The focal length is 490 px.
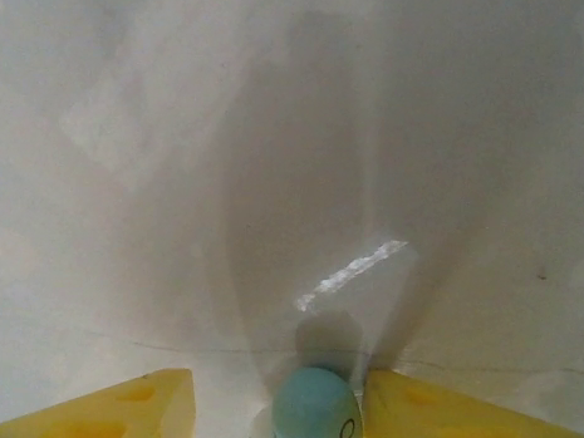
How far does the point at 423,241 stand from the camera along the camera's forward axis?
0.236 feet

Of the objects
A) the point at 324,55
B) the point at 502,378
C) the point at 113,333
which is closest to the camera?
the point at 324,55

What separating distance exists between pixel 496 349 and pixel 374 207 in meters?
0.03

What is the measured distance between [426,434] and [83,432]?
0.05m

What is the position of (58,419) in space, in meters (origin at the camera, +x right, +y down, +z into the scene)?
(-0.034, 0.029, 0.069)

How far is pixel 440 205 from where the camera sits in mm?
68

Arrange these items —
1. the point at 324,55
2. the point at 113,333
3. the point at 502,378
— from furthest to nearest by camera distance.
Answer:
the point at 113,333 > the point at 502,378 > the point at 324,55

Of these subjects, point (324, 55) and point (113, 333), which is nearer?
point (324, 55)

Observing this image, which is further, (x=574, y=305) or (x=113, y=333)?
(x=113, y=333)

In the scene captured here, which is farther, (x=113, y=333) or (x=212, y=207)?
(x=113, y=333)

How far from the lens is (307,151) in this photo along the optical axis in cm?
6.8

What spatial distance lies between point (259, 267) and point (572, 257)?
0.150 feet

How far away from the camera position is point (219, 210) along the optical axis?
0.255ft

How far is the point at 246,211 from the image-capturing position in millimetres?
77

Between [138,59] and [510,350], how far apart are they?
71mm

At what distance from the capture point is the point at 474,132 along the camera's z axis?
0.06m

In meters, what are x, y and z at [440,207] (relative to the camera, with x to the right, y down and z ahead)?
(0.020, -0.002, 0.068)

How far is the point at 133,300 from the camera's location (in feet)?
0.31

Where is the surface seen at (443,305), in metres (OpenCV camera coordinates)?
(0.023, 0.013, 0.077)

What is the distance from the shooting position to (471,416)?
7.3 centimetres

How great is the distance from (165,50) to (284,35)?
17mm

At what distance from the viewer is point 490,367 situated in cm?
8.2

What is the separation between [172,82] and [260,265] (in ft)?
0.11
